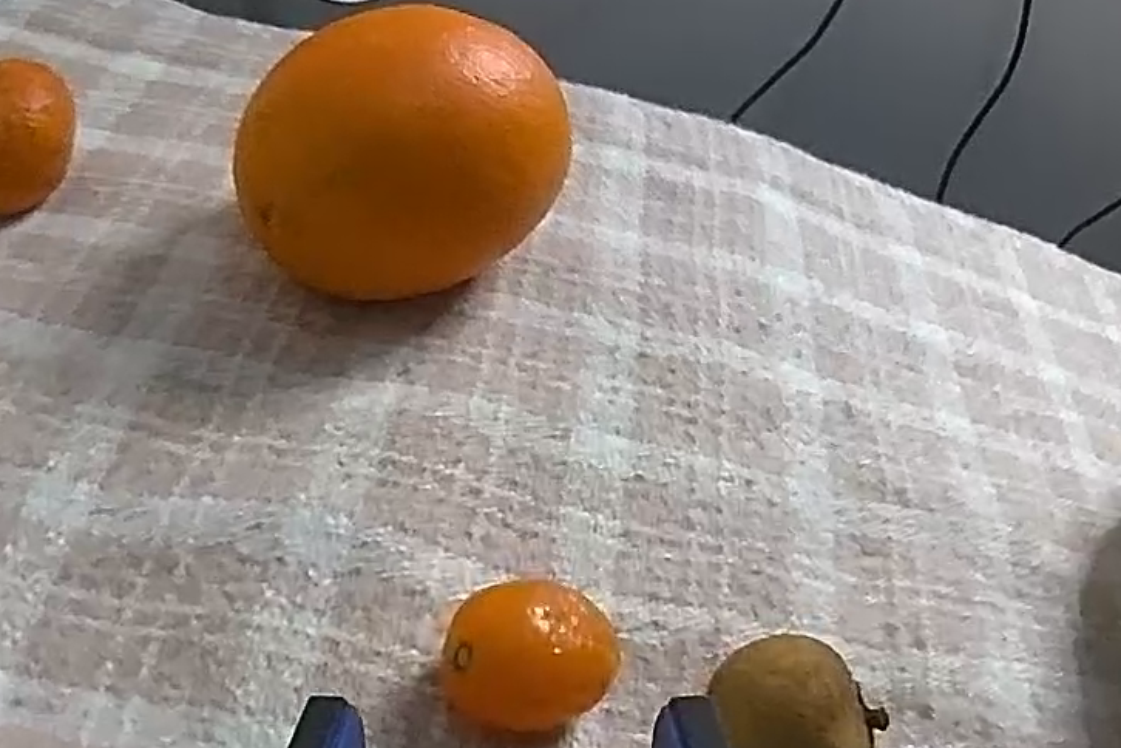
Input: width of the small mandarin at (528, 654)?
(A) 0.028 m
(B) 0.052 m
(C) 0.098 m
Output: A
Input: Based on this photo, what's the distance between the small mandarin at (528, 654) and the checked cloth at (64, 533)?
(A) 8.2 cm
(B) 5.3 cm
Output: A
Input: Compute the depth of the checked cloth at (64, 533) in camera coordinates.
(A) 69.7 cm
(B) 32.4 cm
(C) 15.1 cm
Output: C
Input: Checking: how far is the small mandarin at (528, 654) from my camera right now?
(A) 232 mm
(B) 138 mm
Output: B
